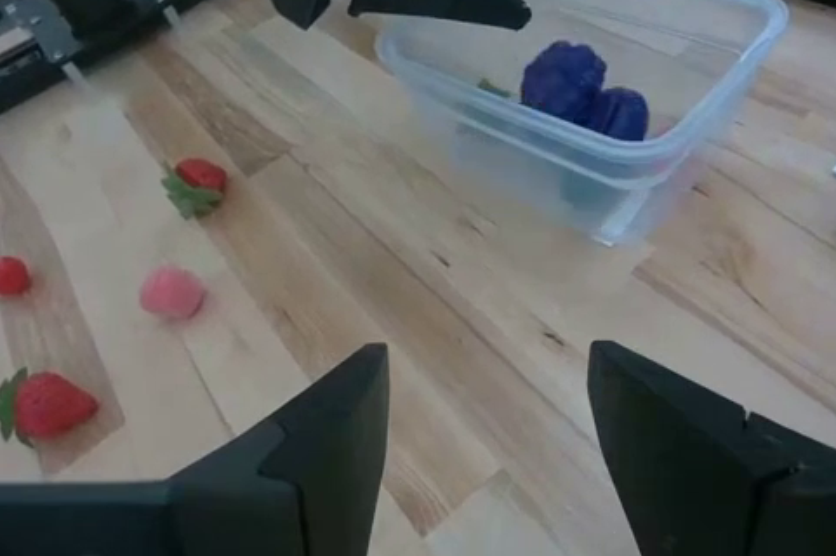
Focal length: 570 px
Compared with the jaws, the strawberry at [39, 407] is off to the left.
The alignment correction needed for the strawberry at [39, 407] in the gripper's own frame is 210 millimeters to the left and 109 millimeters down.
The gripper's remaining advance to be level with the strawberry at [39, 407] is 141 millimeters.
